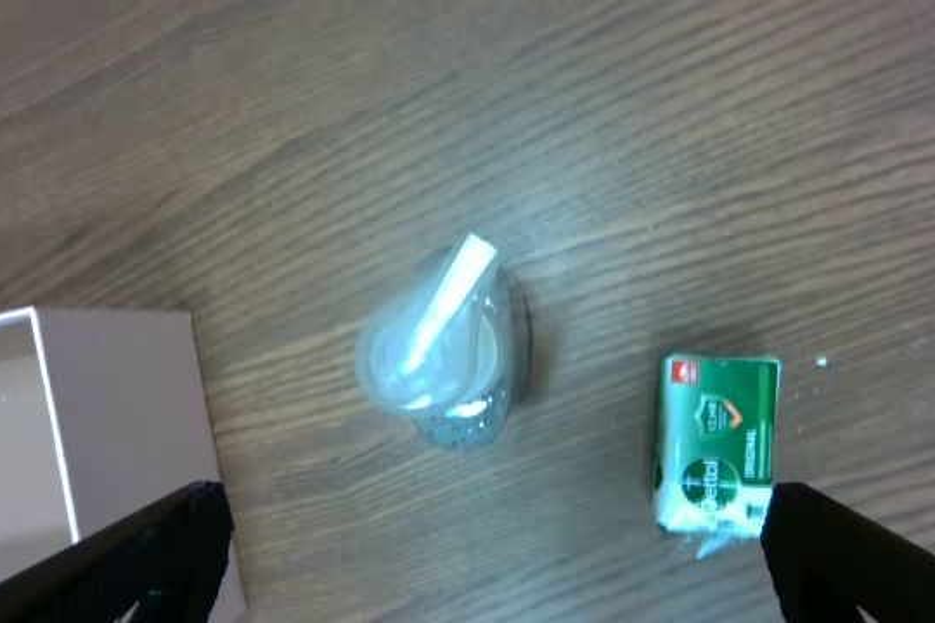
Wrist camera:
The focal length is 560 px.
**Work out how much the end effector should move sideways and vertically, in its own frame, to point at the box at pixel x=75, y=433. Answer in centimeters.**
18.8 left and 8.5 down

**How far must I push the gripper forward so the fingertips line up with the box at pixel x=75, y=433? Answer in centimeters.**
13.3

